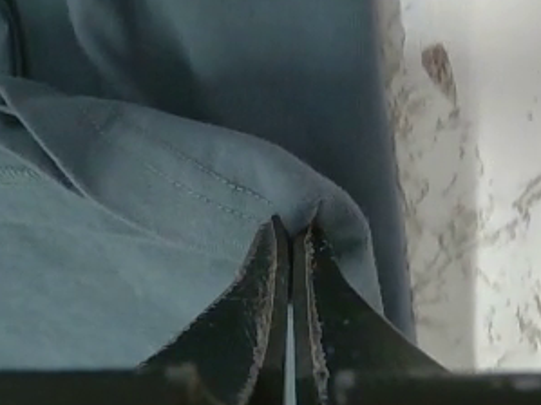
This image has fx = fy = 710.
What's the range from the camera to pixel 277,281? about 11.3 centimeters
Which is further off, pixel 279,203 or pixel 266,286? pixel 279,203
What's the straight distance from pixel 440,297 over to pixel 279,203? about 7.2 centimeters
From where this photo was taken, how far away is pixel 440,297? about 20.3 centimeters
